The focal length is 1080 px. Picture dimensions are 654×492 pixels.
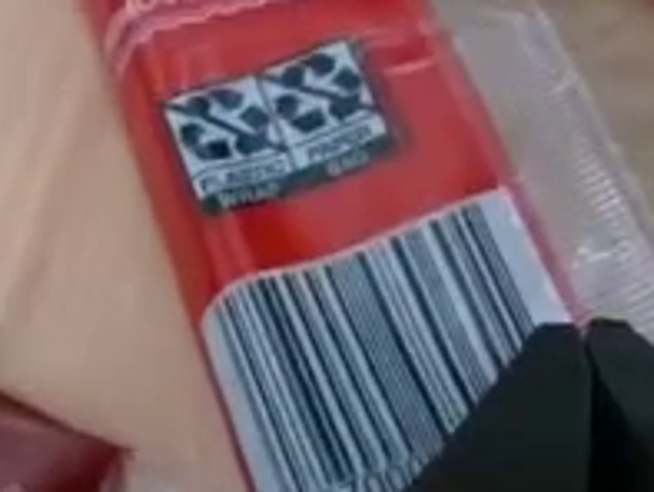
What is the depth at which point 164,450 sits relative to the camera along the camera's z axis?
4.55 inches

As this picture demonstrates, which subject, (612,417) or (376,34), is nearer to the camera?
(612,417)

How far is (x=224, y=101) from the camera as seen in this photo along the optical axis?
0.426 feet

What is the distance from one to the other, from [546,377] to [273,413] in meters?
0.03

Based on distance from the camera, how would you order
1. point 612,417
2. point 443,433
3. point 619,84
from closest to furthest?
point 612,417
point 443,433
point 619,84

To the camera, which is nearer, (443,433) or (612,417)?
(612,417)

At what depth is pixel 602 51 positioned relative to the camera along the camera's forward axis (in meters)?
0.13

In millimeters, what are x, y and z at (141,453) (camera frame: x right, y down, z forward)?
(-19, 21, 116)

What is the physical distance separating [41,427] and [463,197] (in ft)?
0.16

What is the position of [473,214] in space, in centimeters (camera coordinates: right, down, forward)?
(1.7, -0.4, 12.0)

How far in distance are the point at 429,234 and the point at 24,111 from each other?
54mm

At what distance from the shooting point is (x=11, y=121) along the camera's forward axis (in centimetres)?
13.6

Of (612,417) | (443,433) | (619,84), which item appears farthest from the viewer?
(619,84)

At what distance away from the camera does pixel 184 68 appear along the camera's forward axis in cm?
13.3

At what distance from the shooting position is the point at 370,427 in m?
0.11

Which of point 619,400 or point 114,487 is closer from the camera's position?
point 619,400

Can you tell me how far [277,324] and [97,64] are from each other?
4.6cm

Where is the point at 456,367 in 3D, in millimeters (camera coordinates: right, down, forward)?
(14, 12, 111)

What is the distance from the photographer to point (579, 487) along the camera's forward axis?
0.07 m

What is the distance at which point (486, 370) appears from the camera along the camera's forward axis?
4.35 inches

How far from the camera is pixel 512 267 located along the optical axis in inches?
4.57
